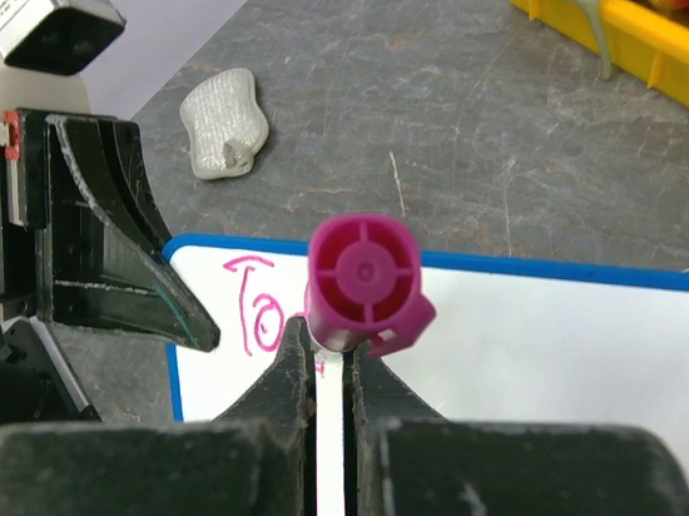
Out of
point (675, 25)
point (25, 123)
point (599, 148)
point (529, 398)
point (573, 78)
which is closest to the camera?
point (529, 398)

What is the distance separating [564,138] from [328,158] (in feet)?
0.64

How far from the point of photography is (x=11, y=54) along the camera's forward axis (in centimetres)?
20.3

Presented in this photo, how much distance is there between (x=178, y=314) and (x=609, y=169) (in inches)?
11.85

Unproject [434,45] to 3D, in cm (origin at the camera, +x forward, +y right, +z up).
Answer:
(46.6, 8.4, 20.0)

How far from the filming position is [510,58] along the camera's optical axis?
425 mm

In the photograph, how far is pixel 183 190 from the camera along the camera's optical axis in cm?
50.2

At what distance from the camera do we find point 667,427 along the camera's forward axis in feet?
0.52

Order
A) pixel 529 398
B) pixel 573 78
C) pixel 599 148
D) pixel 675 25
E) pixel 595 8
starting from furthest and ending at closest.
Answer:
1. pixel 573 78
2. pixel 599 148
3. pixel 595 8
4. pixel 675 25
5. pixel 529 398

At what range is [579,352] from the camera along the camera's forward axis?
16.7cm

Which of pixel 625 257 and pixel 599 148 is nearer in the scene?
pixel 625 257

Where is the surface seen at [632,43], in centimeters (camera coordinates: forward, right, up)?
(33.8, 19.6, 14.7)

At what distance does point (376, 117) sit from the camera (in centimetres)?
45.1

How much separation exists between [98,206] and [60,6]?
0.264 feet

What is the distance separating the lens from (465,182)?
1.256 ft

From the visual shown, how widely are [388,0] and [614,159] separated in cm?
30.7

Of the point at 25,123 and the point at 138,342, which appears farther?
the point at 138,342

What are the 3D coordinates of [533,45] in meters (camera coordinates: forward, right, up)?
(0.423, 0.161, 0.181)

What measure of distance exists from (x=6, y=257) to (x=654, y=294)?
259mm

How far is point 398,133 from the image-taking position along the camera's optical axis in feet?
1.42

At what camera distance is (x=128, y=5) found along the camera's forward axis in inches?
23.93

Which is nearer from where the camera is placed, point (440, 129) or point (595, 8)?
point (595, 8)

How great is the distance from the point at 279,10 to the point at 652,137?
44.0cm
